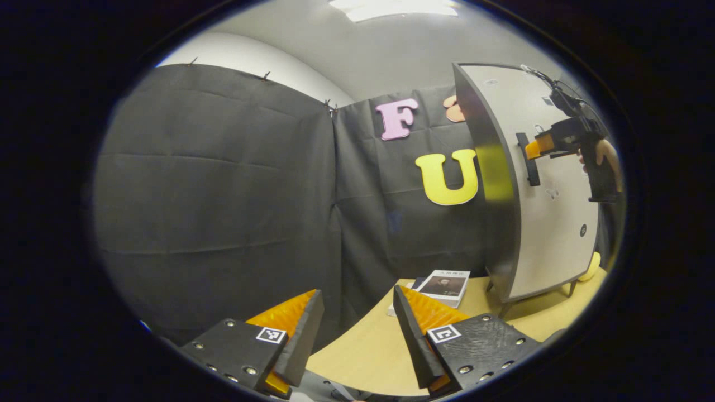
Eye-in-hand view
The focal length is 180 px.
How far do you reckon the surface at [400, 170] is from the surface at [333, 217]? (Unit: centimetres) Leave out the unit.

55.1

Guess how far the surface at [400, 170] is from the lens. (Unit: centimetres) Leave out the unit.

107.4

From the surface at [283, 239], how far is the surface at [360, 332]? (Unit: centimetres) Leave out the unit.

60.6

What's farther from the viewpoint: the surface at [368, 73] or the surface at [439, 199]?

surface at [368, 73]

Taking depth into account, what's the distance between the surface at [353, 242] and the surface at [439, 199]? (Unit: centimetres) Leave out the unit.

63.4

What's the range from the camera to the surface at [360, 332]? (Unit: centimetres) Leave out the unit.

47.6

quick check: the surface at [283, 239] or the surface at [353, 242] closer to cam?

surface at [283, 239]

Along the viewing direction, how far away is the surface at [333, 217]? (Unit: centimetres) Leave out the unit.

116.2

